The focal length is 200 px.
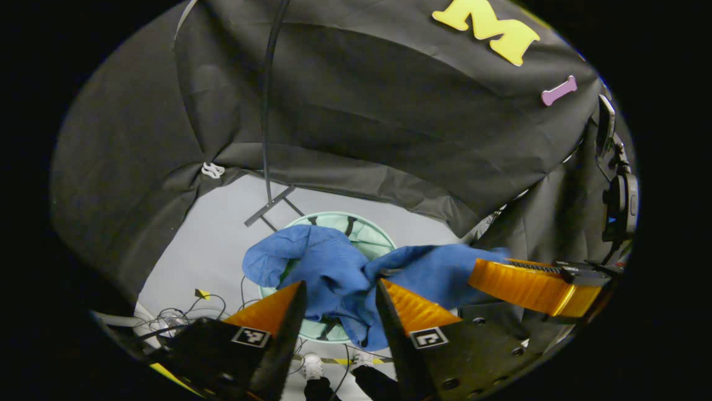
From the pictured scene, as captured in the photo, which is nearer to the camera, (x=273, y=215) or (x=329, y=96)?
(x=329, y=96)

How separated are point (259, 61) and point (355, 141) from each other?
0.500 metres

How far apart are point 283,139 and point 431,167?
0.654 meters

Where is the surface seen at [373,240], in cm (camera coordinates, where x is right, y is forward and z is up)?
(3.9, 42.0, -9.9)

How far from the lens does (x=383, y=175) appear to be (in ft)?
3.022

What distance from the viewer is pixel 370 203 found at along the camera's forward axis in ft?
3.318

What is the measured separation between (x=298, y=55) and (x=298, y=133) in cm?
37.7

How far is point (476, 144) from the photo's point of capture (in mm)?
636

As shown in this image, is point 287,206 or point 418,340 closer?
point 418,340

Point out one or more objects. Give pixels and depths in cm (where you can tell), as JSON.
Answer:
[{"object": "black rack pole", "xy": [264, 127], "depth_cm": 43.5}, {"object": "grey floor", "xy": [217, 244], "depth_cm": 69.6}, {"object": "blue garment", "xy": [328, 263]}, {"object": "pale green round hamper", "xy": [371, 235], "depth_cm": 42.5}]

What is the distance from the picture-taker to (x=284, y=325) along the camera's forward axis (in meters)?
0.084

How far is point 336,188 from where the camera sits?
3.178 ft

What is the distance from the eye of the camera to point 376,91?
520 millimetres

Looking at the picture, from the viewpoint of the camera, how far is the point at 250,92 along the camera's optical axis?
21.50 inches

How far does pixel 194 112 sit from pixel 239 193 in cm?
51.3

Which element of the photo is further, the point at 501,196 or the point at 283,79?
the point at 501,196

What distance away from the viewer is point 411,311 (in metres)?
0.102

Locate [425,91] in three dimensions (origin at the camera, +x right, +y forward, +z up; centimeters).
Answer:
(21.7, 48.9, 37.3)
